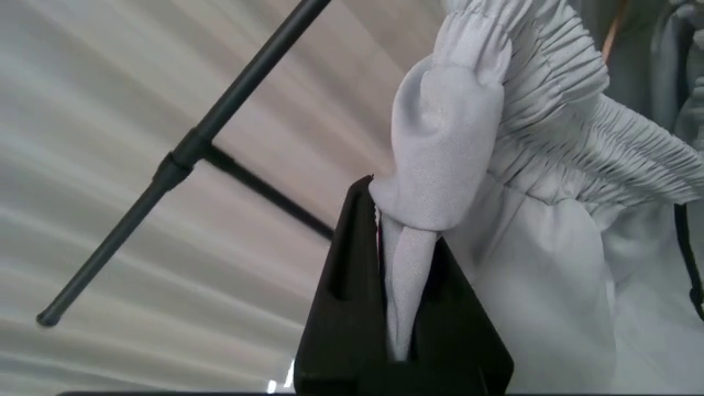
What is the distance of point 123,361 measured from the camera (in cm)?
129.5

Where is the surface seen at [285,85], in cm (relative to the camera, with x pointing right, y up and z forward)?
(-19.2, 33.6, 104.1)

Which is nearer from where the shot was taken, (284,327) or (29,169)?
(29,169)

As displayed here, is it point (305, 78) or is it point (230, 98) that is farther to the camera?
point (305, 78)

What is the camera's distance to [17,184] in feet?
3.03

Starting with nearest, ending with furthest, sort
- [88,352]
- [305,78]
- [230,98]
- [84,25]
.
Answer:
[230,98] → [84,25] → [305,78] → [88,352]

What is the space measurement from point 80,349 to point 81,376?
0.426ft

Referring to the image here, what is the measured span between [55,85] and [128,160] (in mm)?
235

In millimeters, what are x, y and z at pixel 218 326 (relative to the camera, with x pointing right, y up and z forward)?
(-518, -498, 1377)

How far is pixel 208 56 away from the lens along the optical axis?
936mm

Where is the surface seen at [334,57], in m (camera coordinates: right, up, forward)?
(-0.047, 0.424, 1.055)

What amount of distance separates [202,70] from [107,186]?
17.01 inches

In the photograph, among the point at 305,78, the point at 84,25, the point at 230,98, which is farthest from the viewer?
the point at 305,78

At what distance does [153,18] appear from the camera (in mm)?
857

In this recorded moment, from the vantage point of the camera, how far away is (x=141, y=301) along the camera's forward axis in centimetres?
121.4

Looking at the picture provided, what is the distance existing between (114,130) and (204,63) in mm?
300

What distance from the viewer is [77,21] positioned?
81.2 centimetres

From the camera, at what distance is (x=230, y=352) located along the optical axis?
146.2cm

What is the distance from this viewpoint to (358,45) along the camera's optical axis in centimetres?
105.6

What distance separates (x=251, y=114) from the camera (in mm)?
1042

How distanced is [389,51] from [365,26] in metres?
0.10

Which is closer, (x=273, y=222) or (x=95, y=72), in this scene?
(x=95, y=72)

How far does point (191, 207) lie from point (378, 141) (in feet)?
2.16
